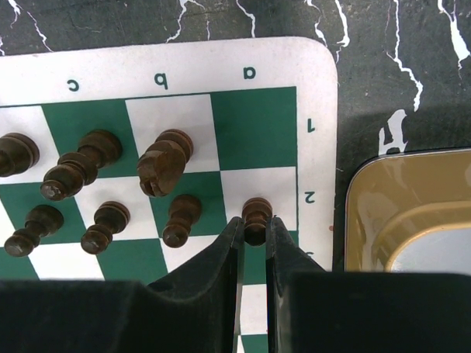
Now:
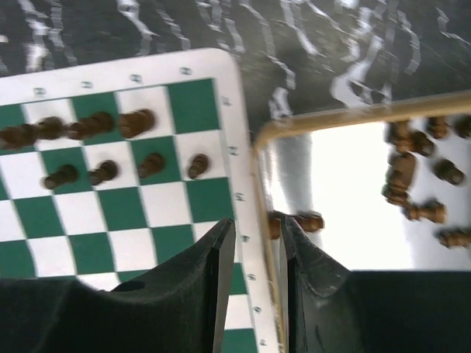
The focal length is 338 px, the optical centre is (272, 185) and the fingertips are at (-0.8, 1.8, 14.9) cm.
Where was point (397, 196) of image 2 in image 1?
out of view
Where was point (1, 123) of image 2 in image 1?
out of view
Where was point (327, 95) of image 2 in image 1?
[470, 124]
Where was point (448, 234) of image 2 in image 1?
out of view
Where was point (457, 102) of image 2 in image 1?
out of view
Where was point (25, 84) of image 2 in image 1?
out of view
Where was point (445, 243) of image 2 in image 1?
out of view
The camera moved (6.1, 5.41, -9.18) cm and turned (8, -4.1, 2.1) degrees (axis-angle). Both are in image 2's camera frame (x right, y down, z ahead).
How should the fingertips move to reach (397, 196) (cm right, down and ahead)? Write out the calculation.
Match in image 1: out of view, so can't triangulate
Estimated depth ≈ 24.5 cm
Right of the camera = (x − centre x) × depth / focal length = (397 − 272) × 24.5 / 338 = 9.1 cm
Down from the camera = (y − centre y) × depth / focal length = (196 − 185) × 24.5 / 338 = 0.8 cm
Offset = (right, down, depth) − fingertips = (9.1, 0.8, 24.5) − (-0.8, 1.8, 14.9) = (9.9, -1.0, 9.6) cm
Between the fingers? no
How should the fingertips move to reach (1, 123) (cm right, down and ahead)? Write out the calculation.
Match in image 1: out of view, so can't triangulate
Estimated depth ≈ 25.5 cm
Right of the camera ≈ -20.8 cm
Down from the camera ≈ -4.7 cm
Offset = (right, down, depth) − fingertips = (-20.8, -4.7, 25.5) − (-0.8, 1.8, 14.9) = (-20.0, -6.5, 10.6) cm
Between the fingers? no
